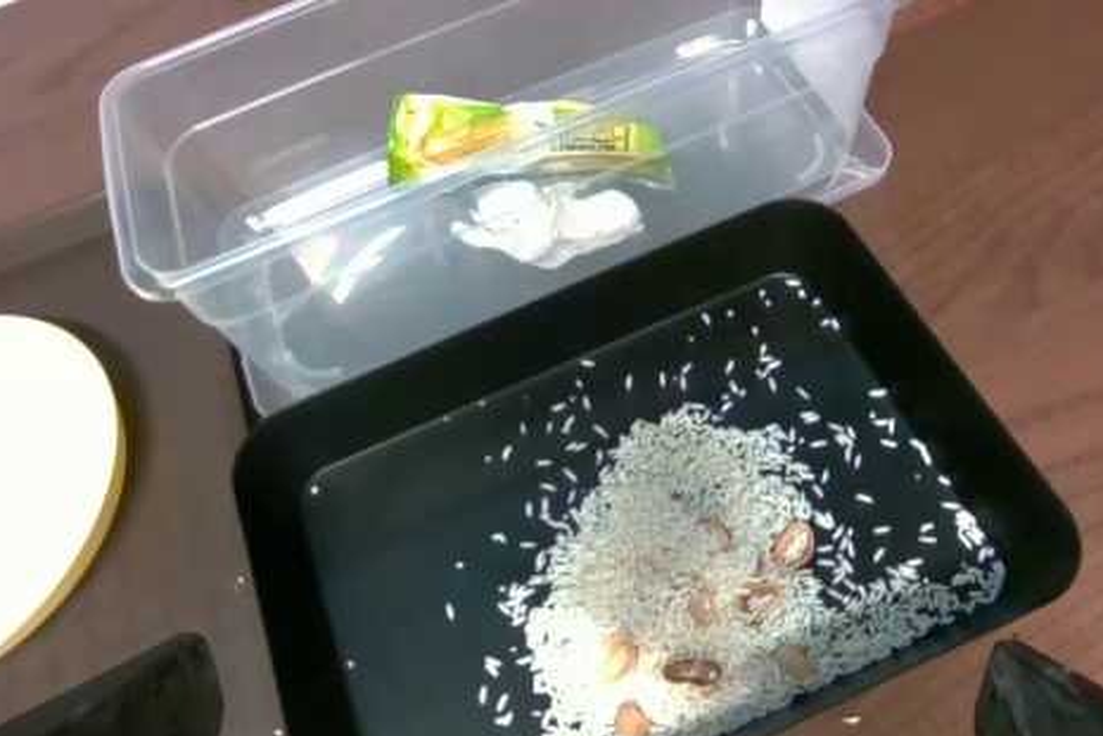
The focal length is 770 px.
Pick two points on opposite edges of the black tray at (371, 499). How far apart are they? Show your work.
Real size ≈ 27.1 cm
Edges: (280, 683), (968, 386)
Size in pixels = sqrt((968 - 280)^2 + (683 - 386)^2) = 749 px
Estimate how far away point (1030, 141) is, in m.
0.36
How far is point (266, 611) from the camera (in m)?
0.28
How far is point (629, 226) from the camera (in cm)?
34.6
